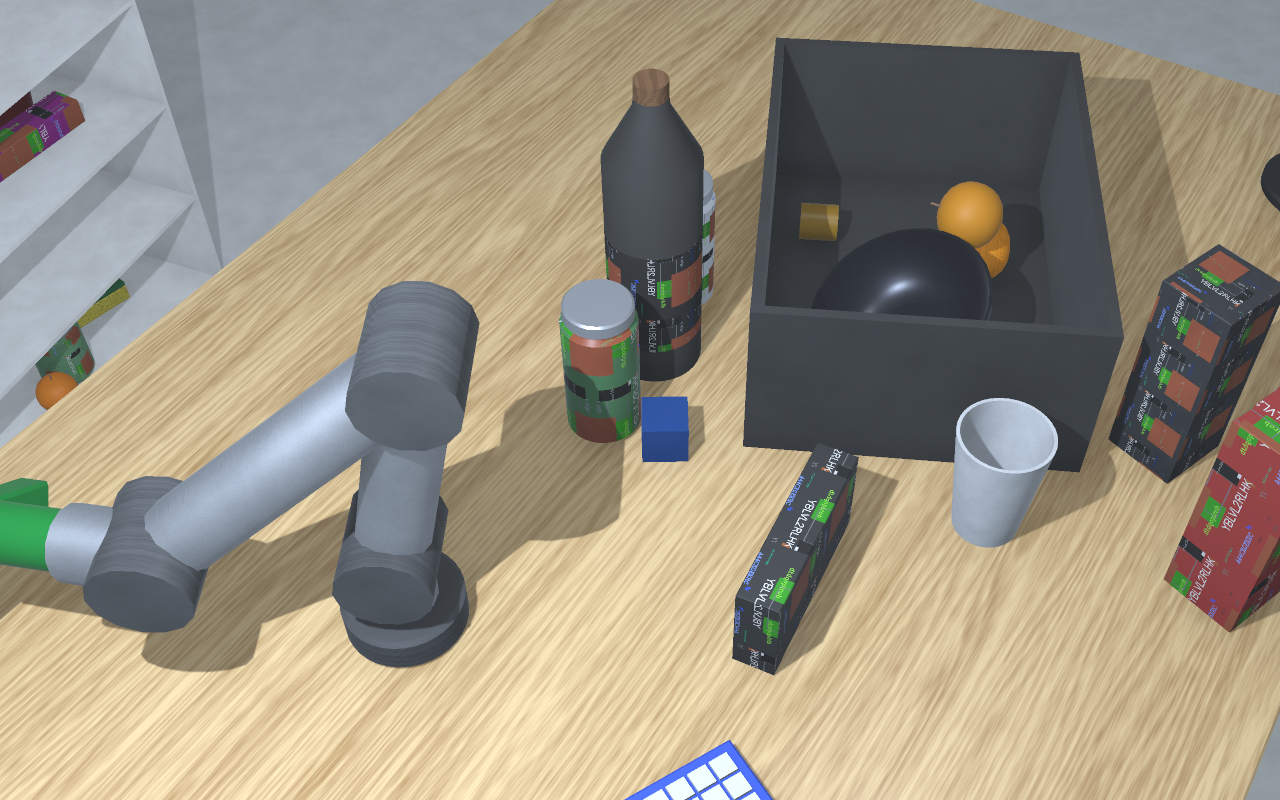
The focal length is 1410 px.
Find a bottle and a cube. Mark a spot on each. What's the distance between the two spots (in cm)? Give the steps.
Bottle: at (656, 225), depth ≈ 119.8 cm
Cube: at (665, 429), depth ≈ 124.5 cm
Gap across the image ≈ 17.4 cm
Depth gap = 124.5 − 119.8 = 4.7 cm
Total distance = √(gap across the image² + depth gap²) = √(17.4² + 4.7²) = 18.0 cm
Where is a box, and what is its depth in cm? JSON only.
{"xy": [1194, 361], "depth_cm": 114.9}
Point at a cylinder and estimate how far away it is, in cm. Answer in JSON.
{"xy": [819, 221], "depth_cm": 144.1}
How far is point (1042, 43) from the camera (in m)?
1.705
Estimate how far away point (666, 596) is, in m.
1.176
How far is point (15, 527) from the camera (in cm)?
102.8
